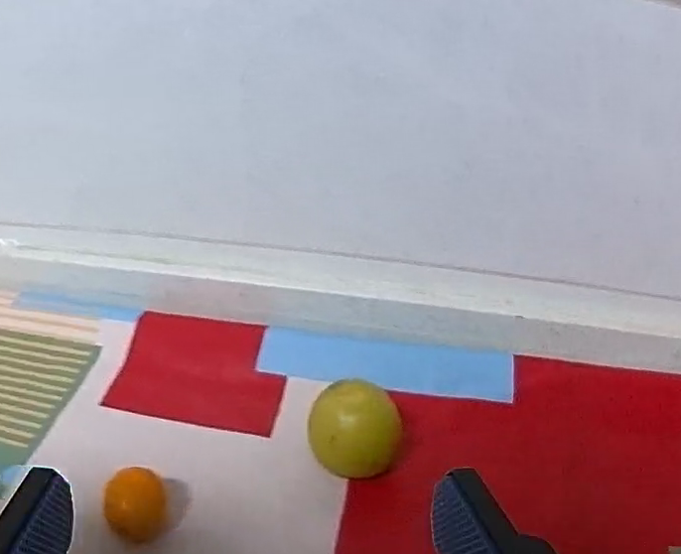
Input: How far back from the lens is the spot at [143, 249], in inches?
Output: 15.9
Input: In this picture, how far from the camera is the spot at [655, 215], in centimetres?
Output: 34.6
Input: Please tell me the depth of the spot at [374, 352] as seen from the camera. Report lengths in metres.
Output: 0.379
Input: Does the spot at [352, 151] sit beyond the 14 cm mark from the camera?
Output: Yes
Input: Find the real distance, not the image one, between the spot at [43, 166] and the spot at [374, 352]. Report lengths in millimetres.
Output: 258
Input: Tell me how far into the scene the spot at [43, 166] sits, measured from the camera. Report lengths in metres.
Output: 0.383
